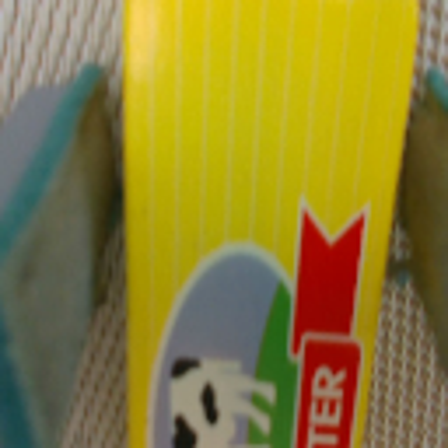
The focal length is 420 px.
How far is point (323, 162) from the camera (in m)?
0.043
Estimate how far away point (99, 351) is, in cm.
6.0
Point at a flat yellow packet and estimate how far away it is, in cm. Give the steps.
Position in the image: (264, 159)
Opposite edges: (127, 224), (390, 224)
Apparent size = 390 - 127 = 263 px
Real size ~ 2.7 cm
Distance = focal length * real size / apparent size = 420 * 2.7 / 263 = 4.3 cm
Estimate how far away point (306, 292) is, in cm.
4.6
